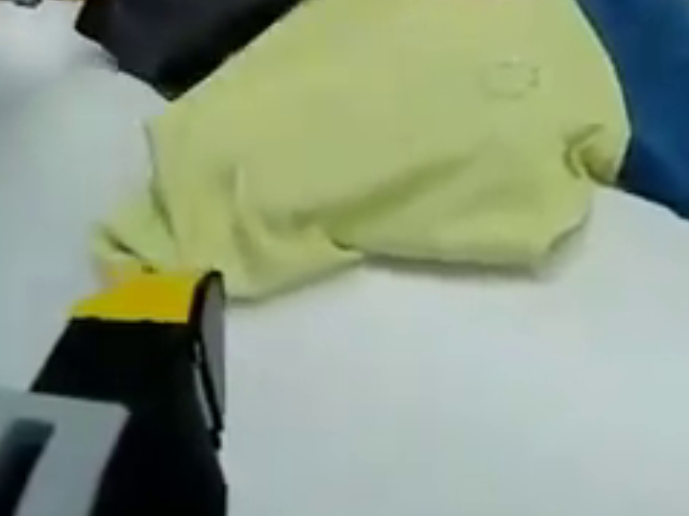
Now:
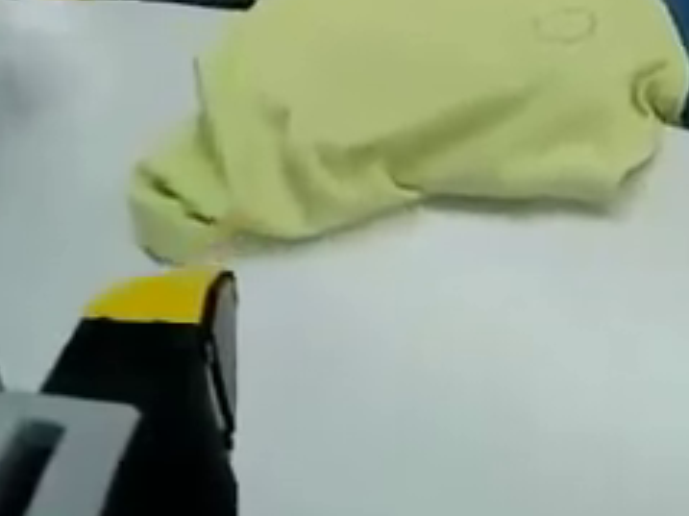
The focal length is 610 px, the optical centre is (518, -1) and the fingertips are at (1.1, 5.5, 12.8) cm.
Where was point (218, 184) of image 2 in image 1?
[170, 243]
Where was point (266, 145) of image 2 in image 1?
[215, 206]
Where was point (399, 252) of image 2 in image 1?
[344, 311]
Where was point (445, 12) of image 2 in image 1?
[396, 65]
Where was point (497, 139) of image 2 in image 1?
[436, 201]
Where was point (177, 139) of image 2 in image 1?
[131, 200]
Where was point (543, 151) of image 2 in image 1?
[479, 213]
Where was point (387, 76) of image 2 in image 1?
[336, 133]
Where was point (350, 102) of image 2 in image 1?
[299, 161]
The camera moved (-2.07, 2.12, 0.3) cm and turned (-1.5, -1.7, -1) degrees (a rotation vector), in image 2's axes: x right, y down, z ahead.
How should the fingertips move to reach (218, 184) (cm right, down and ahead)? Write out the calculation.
Match in image 1: (170, 243)
Lens distortion: too large to triangulate
Estimated depth: about 23.3 cm
Right of the camera: about -13.0 cm
Down from the camera: about 8.0 cm
Offset = (right, down, depth) - fingertips = (-13.0, 8.0, 23.3) - (1.1, 5.5, 12.8) = (-14.1, 2.5, 10.5) cm
Between the fingers? no
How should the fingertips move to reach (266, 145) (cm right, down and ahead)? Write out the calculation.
Match in image 1: (215, 206)
Lens distortion: too large to triangulate
Estimated depth: about 24.9 cm
Right of the camera: about -11.2 cm
Down from the camera: about 6.5 cm
Offset = (right, down, depth) - fingertips = (-11.2, 6.5, 24.9) - (1.1, 5.5, 12.8) = (-12.3, 1.0, 12.1) cm
Between the fingers? no
